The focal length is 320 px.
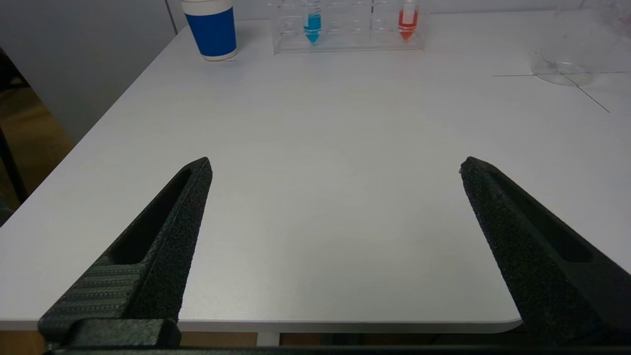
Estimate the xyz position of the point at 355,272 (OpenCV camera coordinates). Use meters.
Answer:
(0.030, 0.069, 0.224)

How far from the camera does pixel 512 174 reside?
0.29 metres

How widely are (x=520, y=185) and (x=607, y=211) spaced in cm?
6.3

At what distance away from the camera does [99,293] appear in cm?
6.5

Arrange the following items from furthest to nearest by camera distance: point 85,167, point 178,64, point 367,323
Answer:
point 178,64 → point 85,167 → point 367,323

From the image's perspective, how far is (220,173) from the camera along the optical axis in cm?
30.6

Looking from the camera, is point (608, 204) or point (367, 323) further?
point (608, 204)

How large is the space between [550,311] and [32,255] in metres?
0.33

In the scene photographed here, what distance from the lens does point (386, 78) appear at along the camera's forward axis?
431 mm

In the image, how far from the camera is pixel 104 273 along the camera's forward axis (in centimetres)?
7.0

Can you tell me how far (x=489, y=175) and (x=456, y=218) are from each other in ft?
0.54

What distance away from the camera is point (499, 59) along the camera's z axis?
18.15 inches

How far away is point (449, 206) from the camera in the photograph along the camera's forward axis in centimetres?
26.4

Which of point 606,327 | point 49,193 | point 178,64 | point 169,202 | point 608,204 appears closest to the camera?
point 606,327

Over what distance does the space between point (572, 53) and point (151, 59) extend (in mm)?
803

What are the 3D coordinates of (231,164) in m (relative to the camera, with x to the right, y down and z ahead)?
(-0.079, -0.010, 0.314)

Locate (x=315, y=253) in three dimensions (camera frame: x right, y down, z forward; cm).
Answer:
(0.2, 5.8, 23.7)

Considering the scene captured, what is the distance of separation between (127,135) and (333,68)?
28.4cm

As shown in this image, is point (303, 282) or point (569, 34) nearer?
point (303, 282)

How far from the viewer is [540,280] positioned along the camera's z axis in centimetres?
7.8

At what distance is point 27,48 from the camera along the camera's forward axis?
0.72 m

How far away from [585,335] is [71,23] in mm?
910

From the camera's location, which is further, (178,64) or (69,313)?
(178,64)
